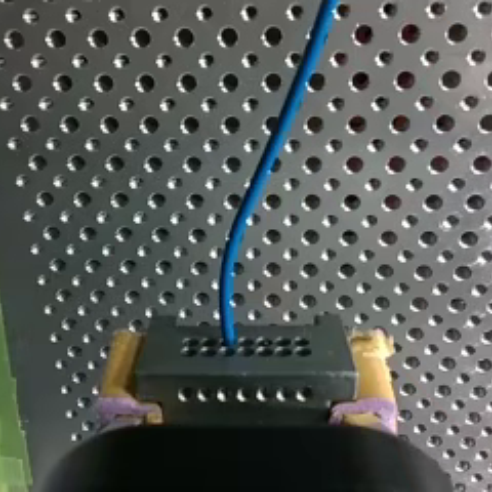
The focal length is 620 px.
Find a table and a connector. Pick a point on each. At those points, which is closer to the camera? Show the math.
Table: pixel (468, 206), depth ≈ 31.1 cm
Connector: pixel (244, 374), depth ≈ 11.1 cm
Comparison: 11.1 < 31.1
Answer: connector
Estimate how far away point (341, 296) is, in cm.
34.5
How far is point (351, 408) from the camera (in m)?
0.112
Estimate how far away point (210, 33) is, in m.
0.279
